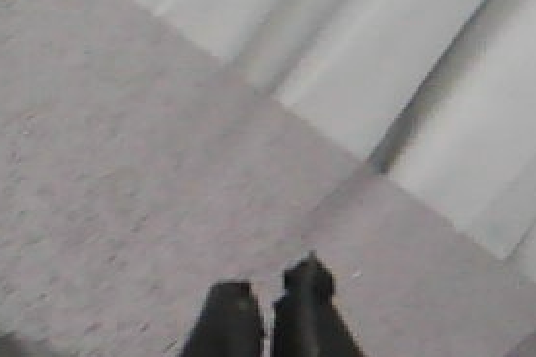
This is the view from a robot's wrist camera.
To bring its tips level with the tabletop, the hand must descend 0.125 meters.
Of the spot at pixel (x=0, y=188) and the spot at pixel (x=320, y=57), the spot at pixel (x=0, y=188) is lower.
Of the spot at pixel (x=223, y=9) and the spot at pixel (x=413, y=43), the spot at pixel (x=413, y=43) is higher.
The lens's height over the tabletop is 0.179 meters.
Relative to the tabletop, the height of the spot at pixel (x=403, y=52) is 0.082 meters.
